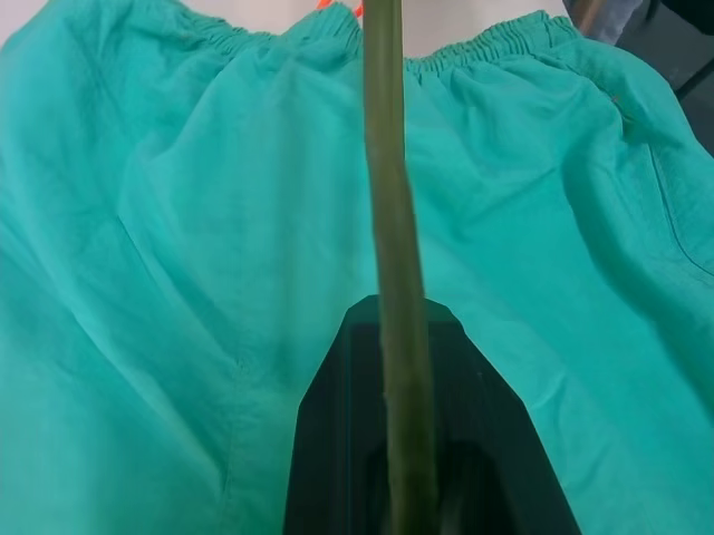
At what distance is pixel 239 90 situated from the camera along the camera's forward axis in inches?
6.75

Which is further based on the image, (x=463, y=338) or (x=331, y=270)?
(x=331, y=270)

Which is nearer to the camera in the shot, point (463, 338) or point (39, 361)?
point (463, 338)

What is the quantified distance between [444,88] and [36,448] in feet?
0.663

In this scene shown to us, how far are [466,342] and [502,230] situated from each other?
0.122 m

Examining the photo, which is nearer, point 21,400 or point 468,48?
point 21,400

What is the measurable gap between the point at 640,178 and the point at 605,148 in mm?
20

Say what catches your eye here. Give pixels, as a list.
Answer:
- wire (391,224)

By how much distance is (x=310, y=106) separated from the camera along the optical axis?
0.535 ft

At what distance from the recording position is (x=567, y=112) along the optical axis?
0.199m

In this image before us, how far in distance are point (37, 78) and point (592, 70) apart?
23.7 centimetres

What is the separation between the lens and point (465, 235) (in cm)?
18.1

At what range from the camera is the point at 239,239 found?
0.465 feet

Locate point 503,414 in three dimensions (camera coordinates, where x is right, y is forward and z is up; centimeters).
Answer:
(2.2, 6.5, -2.2)

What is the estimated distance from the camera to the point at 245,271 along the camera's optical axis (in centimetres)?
13.7

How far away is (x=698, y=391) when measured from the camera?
0.519 ft

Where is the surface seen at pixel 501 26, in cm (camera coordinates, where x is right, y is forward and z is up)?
(7.1, 21.6, 11.9)

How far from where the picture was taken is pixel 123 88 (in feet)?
0.624
